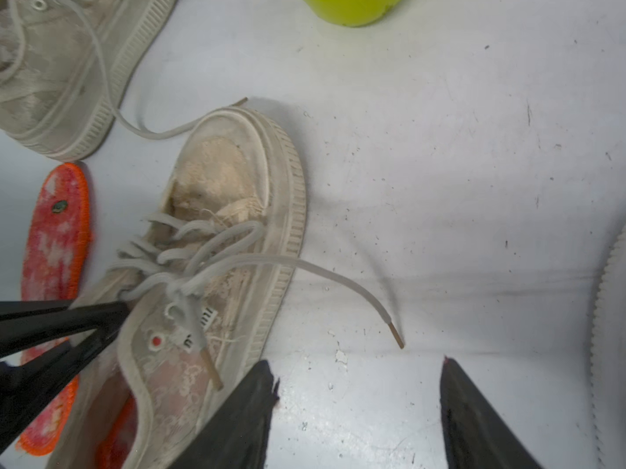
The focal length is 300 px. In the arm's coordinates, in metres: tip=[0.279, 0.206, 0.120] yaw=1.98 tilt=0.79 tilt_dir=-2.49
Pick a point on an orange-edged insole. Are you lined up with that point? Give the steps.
Orange-edged insole: at (59, 232)
Going straight down, the gripper lands at: (392, 341)
Error right in the image ≈ -0.308 m
Error up in the image ≈ 0.080 m
Image right, in the arm's axes = (cos(yaw), sin(yaw)) = (cos(1.98), sin(1.98)) = (-0.398, 0.917)
Image up, in the arm's axes = (-sin(yaw), cos(yaw)) = (-0.917, -0.398)
Move = error right × image right + error up × image up = -0.308 × (-0.398, 0.917) + 0.080 × (-0.917, -0.398) = (0.049, -0.314) m
Target = tip + move = (0.279, 0.206) + (0.049, -0.314) = (0.328, -0.108) m
Length of the move = √(0.049² + (-0.314)²) = 0.318 m
Lined up (within 0.02 m)? 0.318 ≥ 0.02, so no
